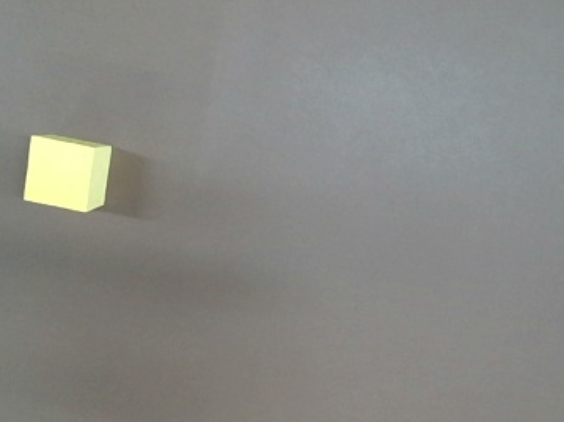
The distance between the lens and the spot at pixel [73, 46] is 0.620 meters.
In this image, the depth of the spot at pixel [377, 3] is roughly 0.613 meters.
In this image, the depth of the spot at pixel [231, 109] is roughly 0.626 meters.
